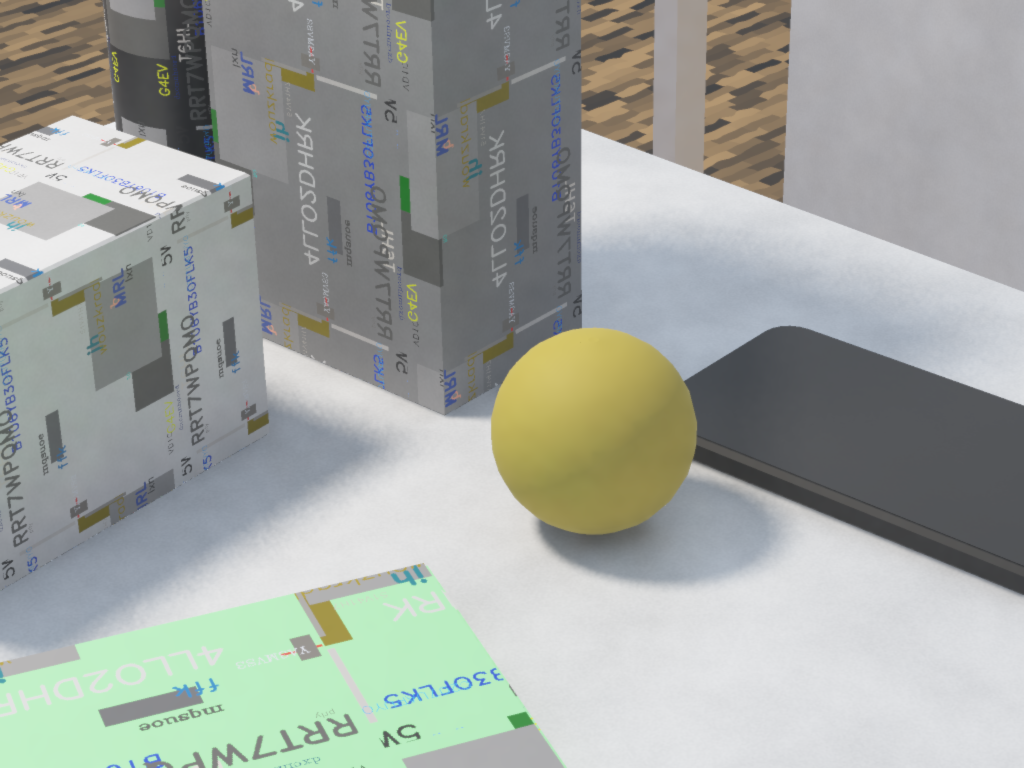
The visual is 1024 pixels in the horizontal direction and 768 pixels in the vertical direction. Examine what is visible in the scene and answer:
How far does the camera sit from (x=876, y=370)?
0.693 metres

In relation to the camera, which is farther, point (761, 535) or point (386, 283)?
point (386, 283)

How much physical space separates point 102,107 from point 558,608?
2845mm

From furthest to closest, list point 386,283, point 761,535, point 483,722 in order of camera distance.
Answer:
1. point 386,283
2. point 761,535
3. point 483,722

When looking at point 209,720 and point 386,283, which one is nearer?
point 209,720

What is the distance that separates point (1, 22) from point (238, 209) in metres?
3.140

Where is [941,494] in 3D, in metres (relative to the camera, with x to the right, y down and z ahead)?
(0.114, 0.029, 0.632)

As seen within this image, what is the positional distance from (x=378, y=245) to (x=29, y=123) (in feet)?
8.917

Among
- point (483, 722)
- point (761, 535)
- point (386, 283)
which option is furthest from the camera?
point (386, 283)

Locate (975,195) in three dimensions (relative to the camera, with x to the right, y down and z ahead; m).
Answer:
(0.222, -0.090, 1.140)

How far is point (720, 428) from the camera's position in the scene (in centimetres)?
66.5

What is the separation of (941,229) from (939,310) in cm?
43.0

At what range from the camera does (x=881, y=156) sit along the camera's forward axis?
117.4 centimetres

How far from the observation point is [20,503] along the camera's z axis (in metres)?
0.609

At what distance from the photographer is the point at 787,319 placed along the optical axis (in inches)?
29.11

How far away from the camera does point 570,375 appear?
0.605m

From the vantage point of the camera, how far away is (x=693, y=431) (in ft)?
2.026

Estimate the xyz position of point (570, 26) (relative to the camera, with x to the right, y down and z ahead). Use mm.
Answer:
(17, -102, 677)

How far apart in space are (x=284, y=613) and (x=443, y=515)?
0.076 metres

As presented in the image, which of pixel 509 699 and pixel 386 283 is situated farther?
pixel 386 283

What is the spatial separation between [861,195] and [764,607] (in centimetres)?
62.0

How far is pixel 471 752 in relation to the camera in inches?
20.86

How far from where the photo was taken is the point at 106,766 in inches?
20.77
